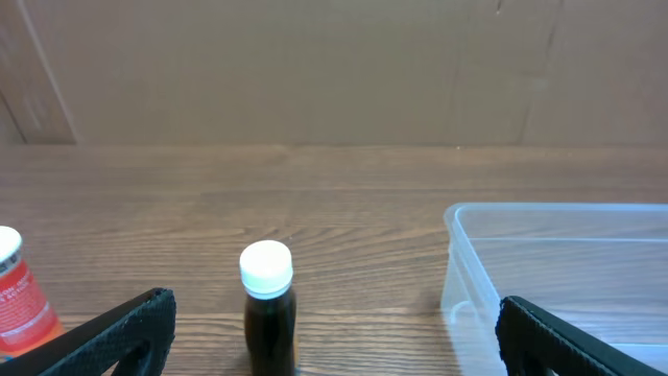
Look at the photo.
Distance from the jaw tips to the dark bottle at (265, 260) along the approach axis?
Still 8.4 centimeters.
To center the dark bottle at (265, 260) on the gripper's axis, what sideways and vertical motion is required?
The gripper should go 3.9 centimeters to the left and 4.9 centimeters down.
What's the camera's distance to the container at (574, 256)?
That's 28.8 centimeters.
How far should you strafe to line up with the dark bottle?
Approximately 3.9 centimeters to the left.
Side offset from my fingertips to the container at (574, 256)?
Looks like 20.5 centimeters to the right.
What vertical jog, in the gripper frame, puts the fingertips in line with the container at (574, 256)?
In the tool frame, the vertical correction needed to align with the container at (574, 256) is 10.6 centimeters down.
